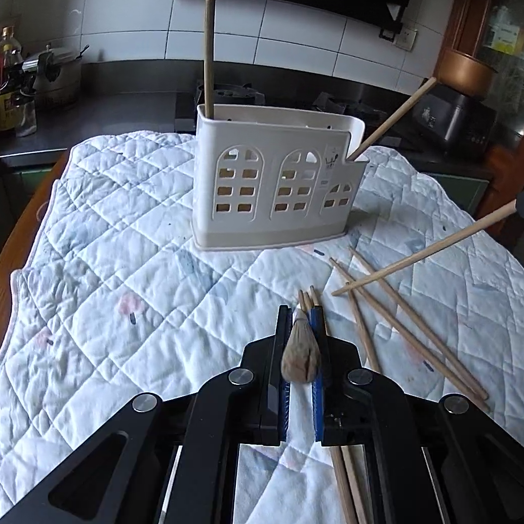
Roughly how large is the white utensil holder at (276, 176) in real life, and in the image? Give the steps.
Real span ≈ 15.6 cm
Opposite edges: (277, 246), (284, 108)
Span in the image = √((284 − 277)² + (246 − 108)²) = 138 px
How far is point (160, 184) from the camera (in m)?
0.41
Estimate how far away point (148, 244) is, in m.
0.31
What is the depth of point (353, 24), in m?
1.01
